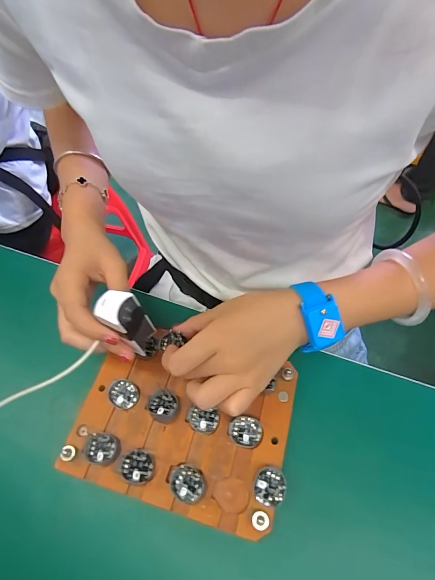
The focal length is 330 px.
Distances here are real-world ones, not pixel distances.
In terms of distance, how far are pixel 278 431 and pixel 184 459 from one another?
0.283 feet

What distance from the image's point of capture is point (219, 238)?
25.6 centimetres

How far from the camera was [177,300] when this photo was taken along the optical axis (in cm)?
40.1

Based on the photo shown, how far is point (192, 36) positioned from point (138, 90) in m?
0.045

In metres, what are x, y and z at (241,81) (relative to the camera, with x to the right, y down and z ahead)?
(0.012, -0.109, 0.174)

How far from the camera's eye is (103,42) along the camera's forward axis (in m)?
0.185

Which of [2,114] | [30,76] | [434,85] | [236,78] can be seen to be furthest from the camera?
[2,114]

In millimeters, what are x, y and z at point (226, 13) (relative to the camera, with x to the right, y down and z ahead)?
(4, -134, 162)

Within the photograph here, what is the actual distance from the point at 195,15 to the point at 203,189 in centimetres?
8.8

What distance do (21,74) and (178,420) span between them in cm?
31.2

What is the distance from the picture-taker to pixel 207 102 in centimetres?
18.5

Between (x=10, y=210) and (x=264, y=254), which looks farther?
(x=10, y=210)

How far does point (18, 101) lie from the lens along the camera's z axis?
27.6 cm

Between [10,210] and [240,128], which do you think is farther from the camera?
[10,210]

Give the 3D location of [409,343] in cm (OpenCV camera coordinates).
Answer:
(57.5, 15.9, 100.0)

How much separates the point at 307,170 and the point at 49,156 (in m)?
0.704

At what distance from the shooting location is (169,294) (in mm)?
413

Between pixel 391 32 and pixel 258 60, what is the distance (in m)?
0.060

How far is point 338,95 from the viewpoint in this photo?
16.4 centimetres

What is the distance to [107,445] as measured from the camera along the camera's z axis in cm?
29.3

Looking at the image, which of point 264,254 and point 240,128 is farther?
point 264,254

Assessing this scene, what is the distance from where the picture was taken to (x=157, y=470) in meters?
0.288

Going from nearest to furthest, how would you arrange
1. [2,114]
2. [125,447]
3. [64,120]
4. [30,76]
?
[30,76], [125,447], [64,120], [2,114]
